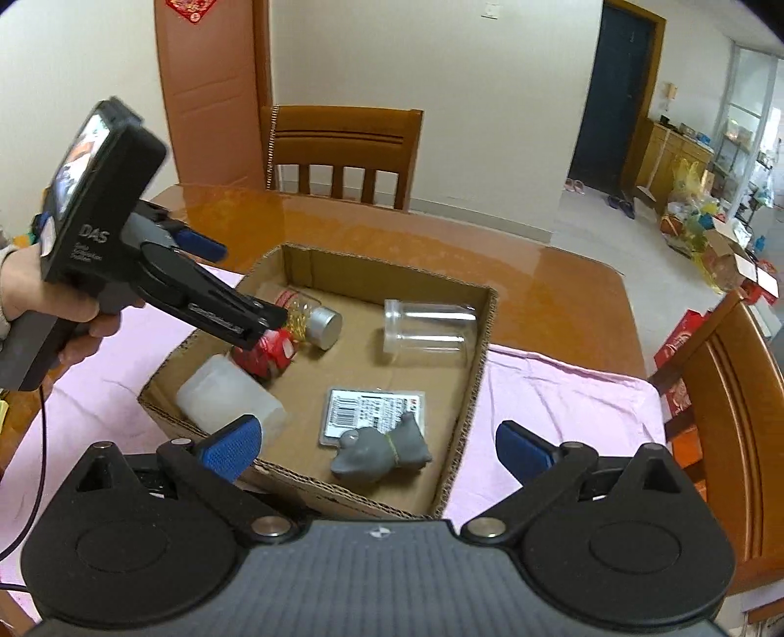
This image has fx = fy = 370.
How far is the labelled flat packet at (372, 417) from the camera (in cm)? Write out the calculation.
Real size ≈ 8.6 cm
Edge pixels: (323, 416), (424, 420)
Apparent size = sqrt((424 - 323)^2 + (420 - 416)^2) = 101 px
Distance = focal length * real size / apparent size = 370 * 8.6 / 101 = 31.5 cm
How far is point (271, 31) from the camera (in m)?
1.498
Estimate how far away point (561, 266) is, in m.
0.525
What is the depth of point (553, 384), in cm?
36.1
